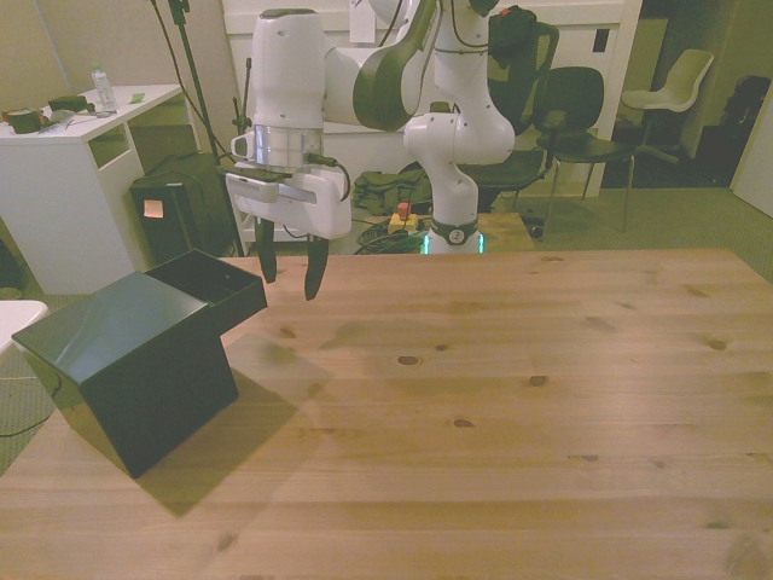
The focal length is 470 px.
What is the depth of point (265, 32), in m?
0.52
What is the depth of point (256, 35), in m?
0.53
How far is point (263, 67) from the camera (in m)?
0.53
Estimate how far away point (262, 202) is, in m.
0.63
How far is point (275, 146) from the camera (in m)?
0.56
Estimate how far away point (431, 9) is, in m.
0.63
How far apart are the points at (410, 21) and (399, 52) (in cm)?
8.1
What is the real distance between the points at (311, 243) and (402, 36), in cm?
28.7
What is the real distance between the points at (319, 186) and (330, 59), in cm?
16.9
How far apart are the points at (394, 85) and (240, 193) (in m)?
0.26
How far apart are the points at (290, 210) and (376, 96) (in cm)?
17.5
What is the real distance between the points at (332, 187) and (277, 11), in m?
0.20
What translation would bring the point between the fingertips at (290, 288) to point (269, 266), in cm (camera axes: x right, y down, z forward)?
-3.2, -3.2, 1.2
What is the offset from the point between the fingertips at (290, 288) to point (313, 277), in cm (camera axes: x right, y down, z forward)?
4.0, -1.4, -4.5
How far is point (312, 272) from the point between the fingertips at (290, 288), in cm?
6.8
